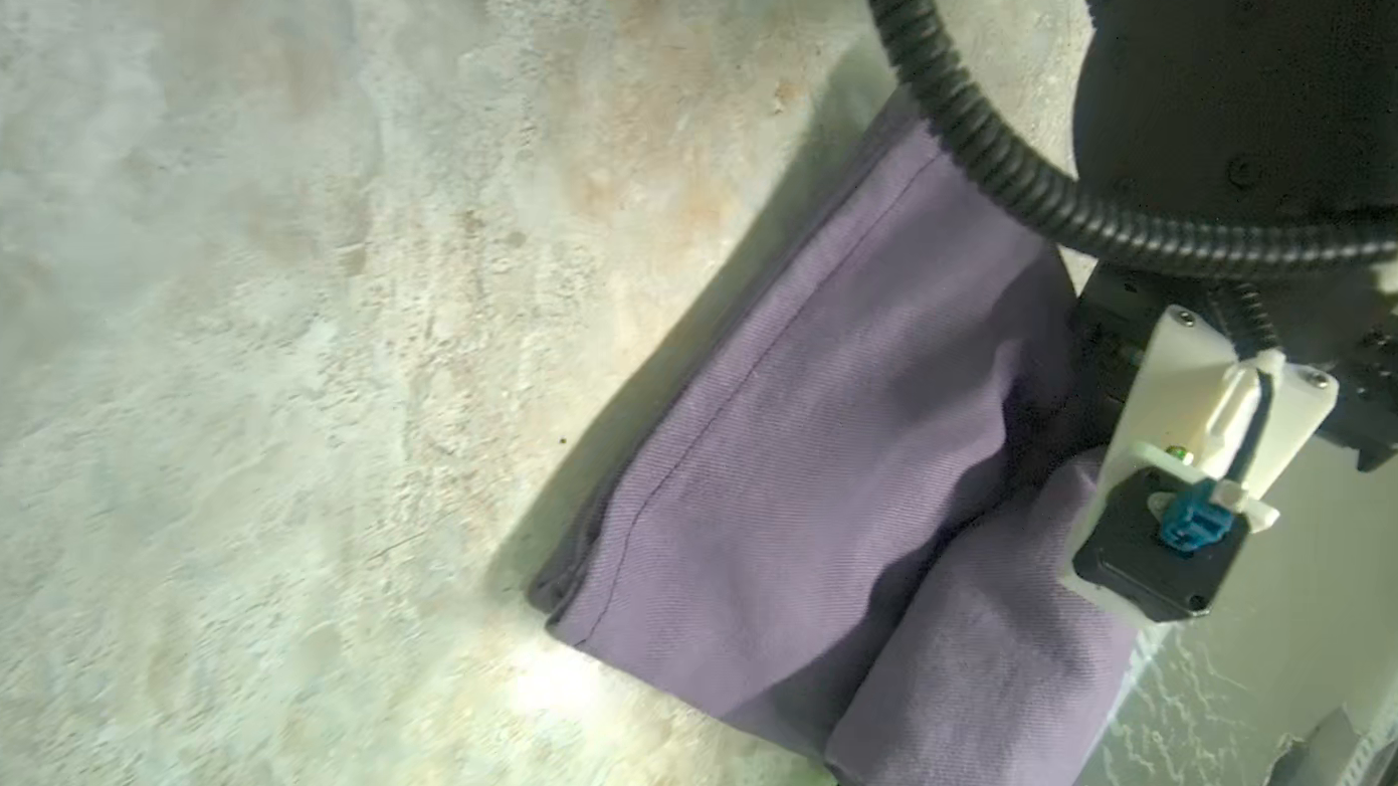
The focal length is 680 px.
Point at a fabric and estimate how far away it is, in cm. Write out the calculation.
Location: (813, 557)
Edge pixels: (713, 353), (1126, 662)
Span in the image = √((1126 - 713)² + (662 - 353)²) = 516 px
Actual span ≈ 19.1 cm
Distance = focal length × actual span / span in the image = 680 × 19.1 / 516 = 25.2 cm
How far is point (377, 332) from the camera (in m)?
0.197
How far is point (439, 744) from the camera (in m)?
0.227
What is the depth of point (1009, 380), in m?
0.286
